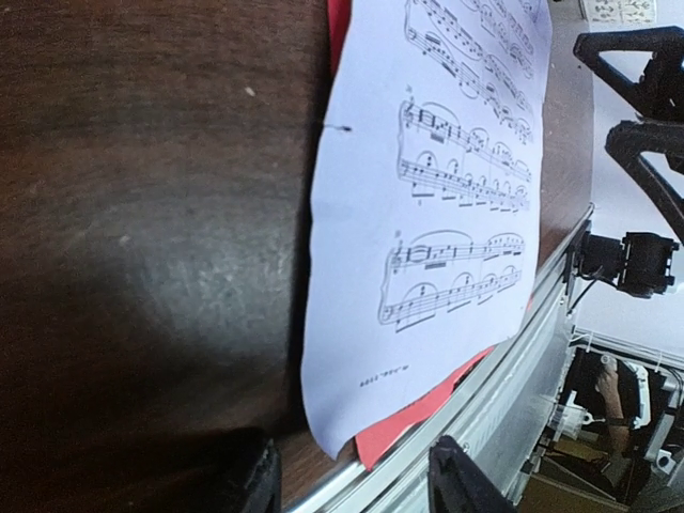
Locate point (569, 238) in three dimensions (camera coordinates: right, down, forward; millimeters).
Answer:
(275, -36, 396)

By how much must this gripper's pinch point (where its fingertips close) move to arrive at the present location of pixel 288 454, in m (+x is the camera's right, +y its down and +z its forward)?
(-0.021, 0.005, 0.007)

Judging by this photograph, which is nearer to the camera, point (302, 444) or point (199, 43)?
point (199, 43)

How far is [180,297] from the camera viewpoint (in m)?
0.067

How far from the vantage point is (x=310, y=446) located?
0.107 meters

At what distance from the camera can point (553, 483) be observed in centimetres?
234.1

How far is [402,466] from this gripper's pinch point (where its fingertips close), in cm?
8.7

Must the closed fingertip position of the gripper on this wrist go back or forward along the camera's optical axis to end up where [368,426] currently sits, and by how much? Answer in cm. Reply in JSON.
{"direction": "forward", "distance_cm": 3.1}

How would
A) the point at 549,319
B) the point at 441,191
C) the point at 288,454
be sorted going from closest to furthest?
the point at 288,454
the point at 441,191
the point at 549,319

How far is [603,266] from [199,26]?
536mm

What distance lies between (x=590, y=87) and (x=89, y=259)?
0.668 m

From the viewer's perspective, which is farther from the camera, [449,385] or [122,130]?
[449,385]

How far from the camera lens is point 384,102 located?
98mm

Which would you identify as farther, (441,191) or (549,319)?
(549,319)

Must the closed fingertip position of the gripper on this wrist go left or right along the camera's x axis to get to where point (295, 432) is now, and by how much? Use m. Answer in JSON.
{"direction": "left", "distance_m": 0.018}

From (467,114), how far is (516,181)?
79 mm

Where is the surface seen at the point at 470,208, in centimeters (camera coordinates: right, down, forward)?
(5.3, -2.6, 15.2)

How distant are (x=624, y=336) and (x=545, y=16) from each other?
687 mm

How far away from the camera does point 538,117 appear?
0.214m

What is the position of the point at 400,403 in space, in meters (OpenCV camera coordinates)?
(0.020, 0.056, 0.139)

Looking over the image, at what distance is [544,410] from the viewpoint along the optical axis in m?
0.607

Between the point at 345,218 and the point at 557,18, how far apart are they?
1.128ft

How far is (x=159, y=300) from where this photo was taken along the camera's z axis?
0.209 ft

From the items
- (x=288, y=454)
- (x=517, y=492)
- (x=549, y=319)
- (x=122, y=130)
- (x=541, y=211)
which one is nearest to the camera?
(x=122, y=130)

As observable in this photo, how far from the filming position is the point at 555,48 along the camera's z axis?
25.0 cm

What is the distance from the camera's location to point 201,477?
3.05 inches

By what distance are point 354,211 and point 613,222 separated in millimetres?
722
